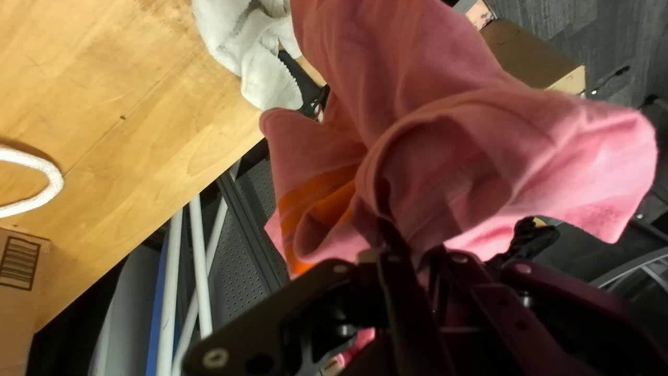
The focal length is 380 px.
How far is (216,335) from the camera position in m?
0.092

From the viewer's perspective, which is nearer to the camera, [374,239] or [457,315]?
[457,315]

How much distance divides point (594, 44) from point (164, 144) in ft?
6.630

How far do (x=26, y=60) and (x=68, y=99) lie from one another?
5.1 cm

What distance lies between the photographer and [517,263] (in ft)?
0.401

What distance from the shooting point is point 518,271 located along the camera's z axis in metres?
0.118

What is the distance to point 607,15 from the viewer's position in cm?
169.2

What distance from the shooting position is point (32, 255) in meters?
0.506

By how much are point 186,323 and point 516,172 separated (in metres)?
1.204

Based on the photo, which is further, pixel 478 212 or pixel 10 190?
pixel 10 190

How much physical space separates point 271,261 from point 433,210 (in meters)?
0.972

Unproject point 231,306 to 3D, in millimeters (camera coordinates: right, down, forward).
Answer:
(-314, 351, 1154)

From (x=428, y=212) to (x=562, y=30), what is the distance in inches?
75.50

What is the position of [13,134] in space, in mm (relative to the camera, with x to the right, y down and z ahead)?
(-359, -62, 427)

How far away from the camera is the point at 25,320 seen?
0.450 meters

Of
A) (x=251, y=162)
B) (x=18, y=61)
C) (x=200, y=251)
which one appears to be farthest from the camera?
(x=251, y=162)

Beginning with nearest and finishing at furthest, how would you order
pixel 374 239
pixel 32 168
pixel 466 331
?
pixel 466 331
pixel 374 239
pixel 32 168

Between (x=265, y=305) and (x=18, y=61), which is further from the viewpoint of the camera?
(x=18, y=61)

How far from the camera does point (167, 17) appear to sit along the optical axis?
1.310 ft

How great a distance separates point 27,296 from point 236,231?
2.806 feet

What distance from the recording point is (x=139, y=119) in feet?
1.523

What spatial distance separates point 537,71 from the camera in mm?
761

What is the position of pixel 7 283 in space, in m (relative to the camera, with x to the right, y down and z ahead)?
(-0.394, 0.112, 0.460)
